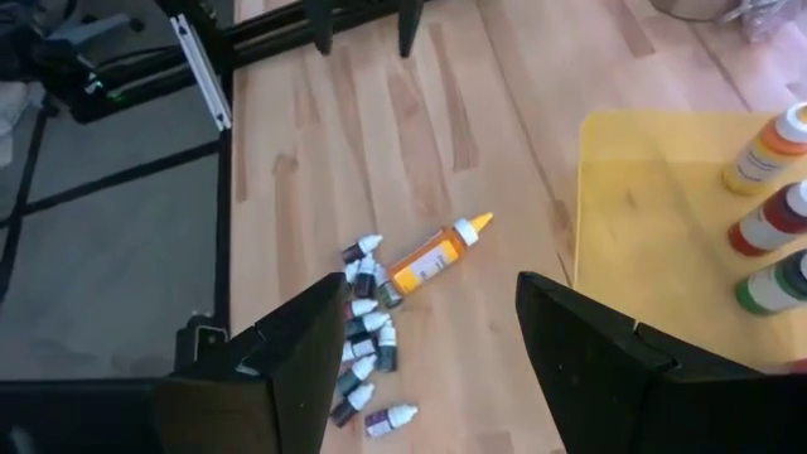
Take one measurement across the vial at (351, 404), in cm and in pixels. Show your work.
Real span ≈ 4.7 cm
Endpoints: (334, 422), (371, 385)
Apparent span = sqrt((371 - 334)^2 + (422 - 385)^2) = 52 px
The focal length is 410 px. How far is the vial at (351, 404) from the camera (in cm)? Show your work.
Distance from the camera = focal length * real span / apparent span = 410 * 4.7 / 52 = 37.1 cm
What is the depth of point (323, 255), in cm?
46.4
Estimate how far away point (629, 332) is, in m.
0.073
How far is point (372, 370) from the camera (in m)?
0.396
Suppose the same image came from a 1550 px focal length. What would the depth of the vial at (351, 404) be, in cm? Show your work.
Distance from the camera = focal length * real span / apparent span = 1550 * 4.7 / 52 = 140.1 cm
